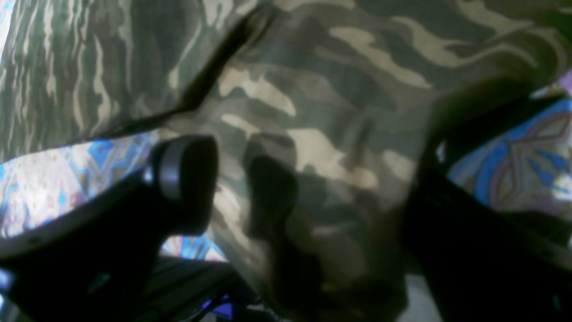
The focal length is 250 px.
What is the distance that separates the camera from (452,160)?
85mm

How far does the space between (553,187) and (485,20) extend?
0.067m

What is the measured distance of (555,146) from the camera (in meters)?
0.086

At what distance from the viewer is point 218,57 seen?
0.135 meters

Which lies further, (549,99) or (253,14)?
(253,14)

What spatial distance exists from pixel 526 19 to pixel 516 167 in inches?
2.17

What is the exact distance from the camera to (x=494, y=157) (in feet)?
0.269

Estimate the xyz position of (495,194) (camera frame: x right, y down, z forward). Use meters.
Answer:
(0.070, 0.011, 0.081)

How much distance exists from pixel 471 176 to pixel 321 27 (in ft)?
0.287

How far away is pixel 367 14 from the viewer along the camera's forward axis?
4.33 inches

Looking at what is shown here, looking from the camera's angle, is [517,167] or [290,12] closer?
[517,167]

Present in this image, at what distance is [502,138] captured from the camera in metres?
0.081

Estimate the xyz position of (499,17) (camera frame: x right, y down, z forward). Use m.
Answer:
(0.081, -0.055, 0.092)

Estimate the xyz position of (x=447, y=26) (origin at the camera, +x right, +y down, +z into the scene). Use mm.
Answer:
(65, -54, 98)

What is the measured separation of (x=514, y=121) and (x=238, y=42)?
124 millimetres

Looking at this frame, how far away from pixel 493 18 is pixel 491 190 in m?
0.066

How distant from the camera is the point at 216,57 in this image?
13.5 centimetres

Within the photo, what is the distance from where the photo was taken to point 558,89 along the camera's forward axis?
0.267 ft

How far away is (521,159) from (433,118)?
1.46 inches

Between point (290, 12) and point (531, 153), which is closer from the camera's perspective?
point (531, 153)

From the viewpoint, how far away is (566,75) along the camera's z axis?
0.082 meters
